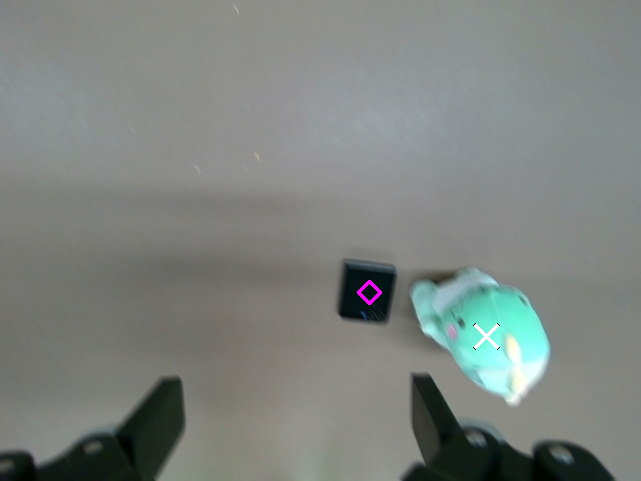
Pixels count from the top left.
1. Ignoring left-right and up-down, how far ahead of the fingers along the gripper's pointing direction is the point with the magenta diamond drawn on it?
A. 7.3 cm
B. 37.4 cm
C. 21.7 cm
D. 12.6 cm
B
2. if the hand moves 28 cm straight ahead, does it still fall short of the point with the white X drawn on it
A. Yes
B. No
B
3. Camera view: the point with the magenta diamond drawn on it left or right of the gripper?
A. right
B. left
A
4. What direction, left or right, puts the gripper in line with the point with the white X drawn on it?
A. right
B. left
A
